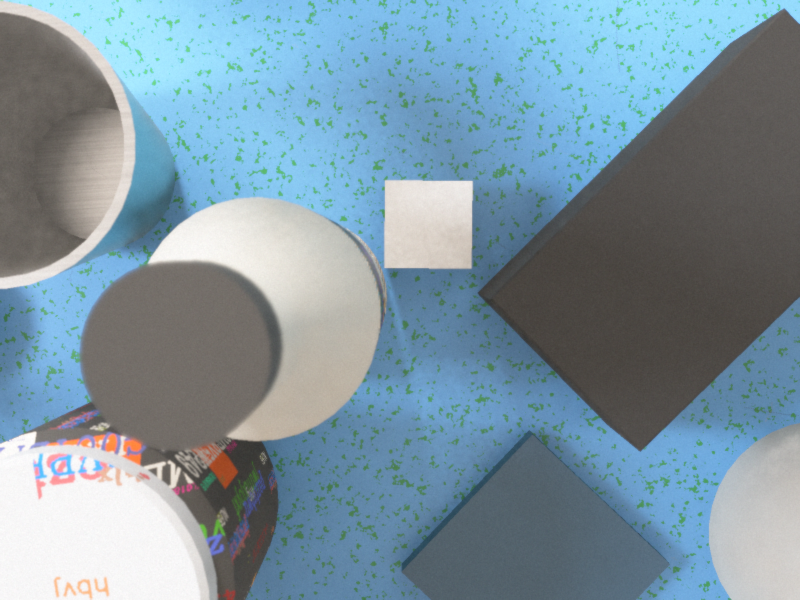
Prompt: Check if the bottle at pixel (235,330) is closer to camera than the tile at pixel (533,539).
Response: yes

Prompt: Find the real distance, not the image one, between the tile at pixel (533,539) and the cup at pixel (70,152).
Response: 22.4 centimeters

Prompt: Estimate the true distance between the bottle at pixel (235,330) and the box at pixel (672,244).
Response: 20.9 centimeters

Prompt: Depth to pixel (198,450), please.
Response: 31.5 centimeters

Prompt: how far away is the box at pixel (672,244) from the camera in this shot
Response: 33.8 centimeters

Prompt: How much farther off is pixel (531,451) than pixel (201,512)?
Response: 10.1 centimeters

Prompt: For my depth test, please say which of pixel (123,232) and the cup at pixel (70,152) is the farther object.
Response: the cup at pixel (70,152)

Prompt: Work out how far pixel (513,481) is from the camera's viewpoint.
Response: 38.8 centimeters

